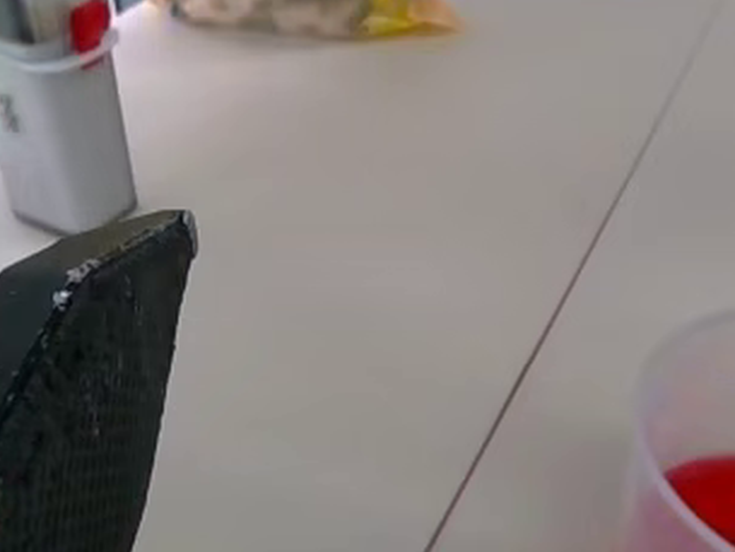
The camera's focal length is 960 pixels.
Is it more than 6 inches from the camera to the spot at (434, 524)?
Yes
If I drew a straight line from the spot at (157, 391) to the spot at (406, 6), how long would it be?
About 55.1 centimetres
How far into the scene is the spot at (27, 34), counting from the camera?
About 39.5 centimetres
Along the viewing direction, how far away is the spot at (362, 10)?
About 59.4 centimetres
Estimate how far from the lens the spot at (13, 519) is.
About 6.6 centimetres
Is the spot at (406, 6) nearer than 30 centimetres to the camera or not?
No
